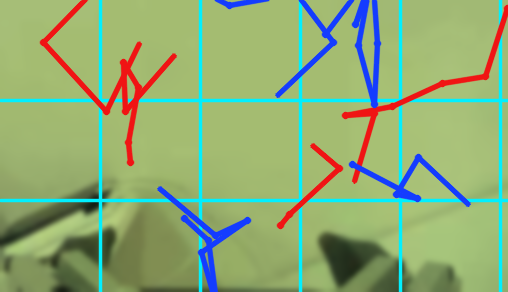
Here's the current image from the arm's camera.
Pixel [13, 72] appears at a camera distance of 0.692 m.
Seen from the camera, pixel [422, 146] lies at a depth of 0.701 m.
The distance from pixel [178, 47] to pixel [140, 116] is 0.111 m.
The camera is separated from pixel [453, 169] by 0.709 m.
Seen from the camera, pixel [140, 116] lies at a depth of 0.705 m.
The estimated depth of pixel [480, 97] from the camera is 0.677 m.
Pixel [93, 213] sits 0.681 m from the camera.
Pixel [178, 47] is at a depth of 0.671 m.
